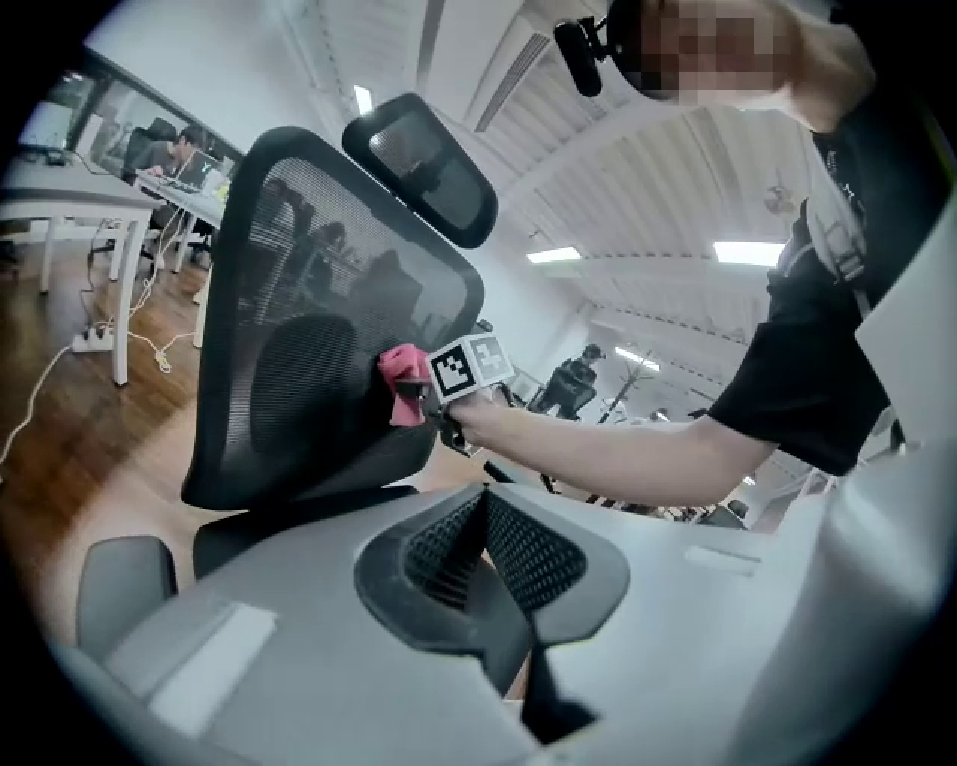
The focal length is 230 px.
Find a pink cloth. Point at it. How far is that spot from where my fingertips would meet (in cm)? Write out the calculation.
Where the fingertips would meet: at (495, 484), depth ~ 11.0 cm
Pink cloth: at (404, 362), depth ~ 35.8 cm
Ahead = object depth - fingertip depth = 35.8 - 11.0 = 24.8 cm
Right of the fingertips ~ -13.0 cm
Down from the fingertips ~ -8.2 cm
Straight-line distance = sqrt(ahead**2 + right**2 + down**2) = sqrt(24.8**2 + (-13.0)**2 + (-8.2)**2) = 29.2 cm
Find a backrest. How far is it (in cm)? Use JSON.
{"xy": [326, 276], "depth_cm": 24.5}
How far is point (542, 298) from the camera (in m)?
4.019
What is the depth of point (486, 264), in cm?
362.6
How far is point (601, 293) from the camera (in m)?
3.788
